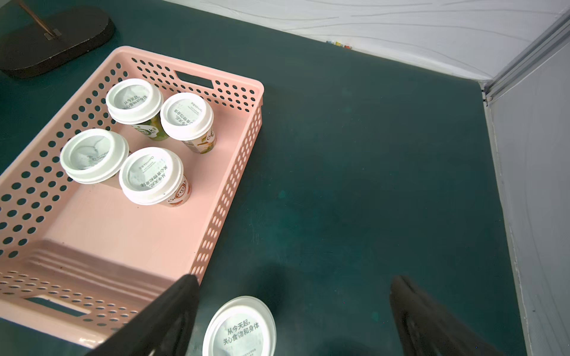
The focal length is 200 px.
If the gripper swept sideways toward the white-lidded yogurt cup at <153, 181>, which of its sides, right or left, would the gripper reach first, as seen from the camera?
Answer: right
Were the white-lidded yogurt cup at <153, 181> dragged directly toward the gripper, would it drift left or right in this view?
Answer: right
